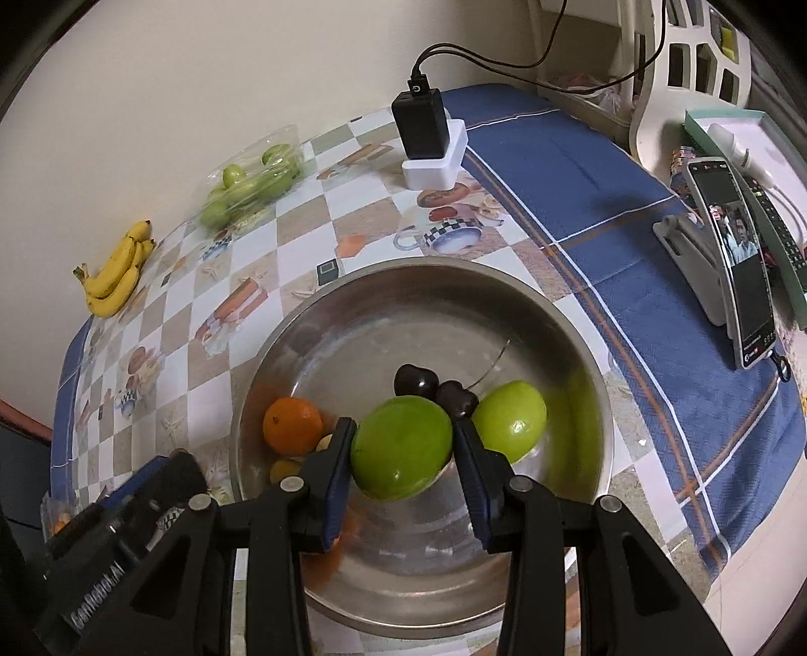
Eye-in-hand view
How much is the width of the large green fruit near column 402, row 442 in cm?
3.6
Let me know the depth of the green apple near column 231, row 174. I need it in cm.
37.2
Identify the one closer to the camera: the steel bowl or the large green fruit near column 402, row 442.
large green fruit
